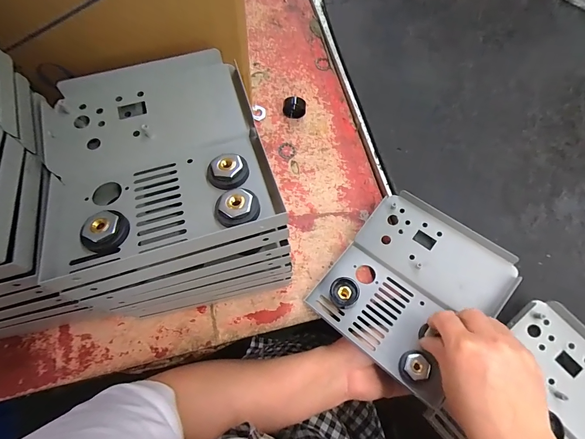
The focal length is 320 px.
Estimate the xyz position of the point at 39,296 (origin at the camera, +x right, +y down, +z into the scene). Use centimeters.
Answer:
(-18.7, 5.7, 23.7)

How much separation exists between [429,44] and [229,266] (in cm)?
46.6

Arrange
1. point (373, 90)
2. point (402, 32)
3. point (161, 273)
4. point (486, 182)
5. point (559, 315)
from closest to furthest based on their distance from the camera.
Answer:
point (161, 273), point (559, 315), point (486, 182), point (373, 90), point (402, 32)

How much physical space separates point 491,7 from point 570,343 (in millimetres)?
521

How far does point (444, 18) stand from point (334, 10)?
0.179 meters

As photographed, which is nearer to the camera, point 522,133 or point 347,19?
point 522,133

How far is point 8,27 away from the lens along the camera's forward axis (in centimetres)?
25.0

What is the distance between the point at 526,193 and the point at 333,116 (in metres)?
0.261

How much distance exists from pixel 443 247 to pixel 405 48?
316 millimetres

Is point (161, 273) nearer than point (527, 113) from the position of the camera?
Yes

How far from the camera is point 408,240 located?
0.364 m

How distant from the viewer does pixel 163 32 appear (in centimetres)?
28.6

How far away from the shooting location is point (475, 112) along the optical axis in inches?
17.68

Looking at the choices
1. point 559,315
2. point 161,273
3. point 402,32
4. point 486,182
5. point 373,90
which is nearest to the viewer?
point 161,273

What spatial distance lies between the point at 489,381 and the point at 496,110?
375 mm

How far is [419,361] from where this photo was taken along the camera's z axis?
1.025ft

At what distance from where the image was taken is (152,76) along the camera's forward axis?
286 millimetres

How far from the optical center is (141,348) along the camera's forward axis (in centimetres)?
33.8

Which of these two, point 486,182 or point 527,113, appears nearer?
point 486,182

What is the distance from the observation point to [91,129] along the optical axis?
0.265 metres

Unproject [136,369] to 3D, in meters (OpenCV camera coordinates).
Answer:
(-0.162, 0.155, 0.332)

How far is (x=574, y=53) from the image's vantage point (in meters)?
0.509

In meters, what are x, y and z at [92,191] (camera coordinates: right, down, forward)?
(-0.156, -0.022, 0.251)
